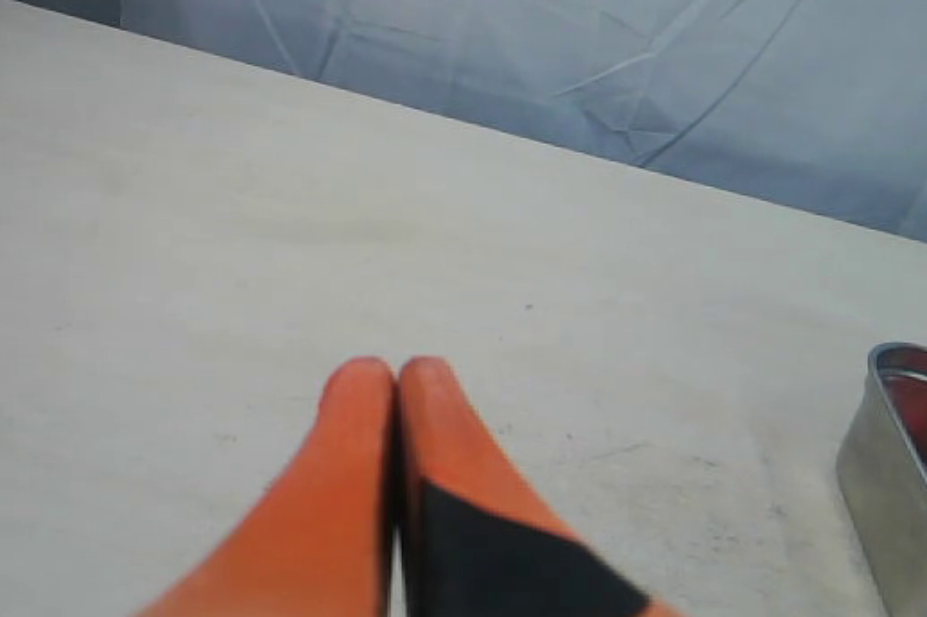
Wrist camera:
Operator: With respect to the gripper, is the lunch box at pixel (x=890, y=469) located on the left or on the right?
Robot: Right, judging by the image.
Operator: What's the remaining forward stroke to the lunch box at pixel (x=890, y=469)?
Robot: Roughly 199 mm.
